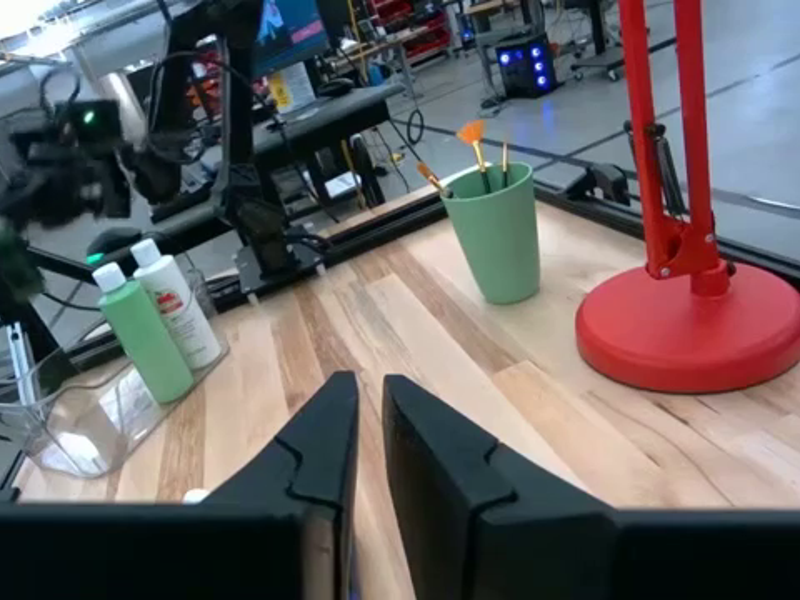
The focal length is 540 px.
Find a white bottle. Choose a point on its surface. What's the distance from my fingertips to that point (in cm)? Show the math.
Where the fingertips would meet: at (375, 396), depth ≈ 10.9 cm
White bottle: at (159, 274), depth ≈ 59.9 cm
Forward = object depth - fingertip depth = 59.9 - 10.9 = 49.0 cm
Right of the fingertips ≈ -19.2 cm
Down from the fingertips ≈ -5.2 cm
Distance = √(forward² + right² + down²) = √(49.0² + (-19.2)² + (-5.2)²) = 52.9 cm
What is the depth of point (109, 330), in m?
0.880
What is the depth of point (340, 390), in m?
0.095
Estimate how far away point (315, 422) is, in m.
0.080
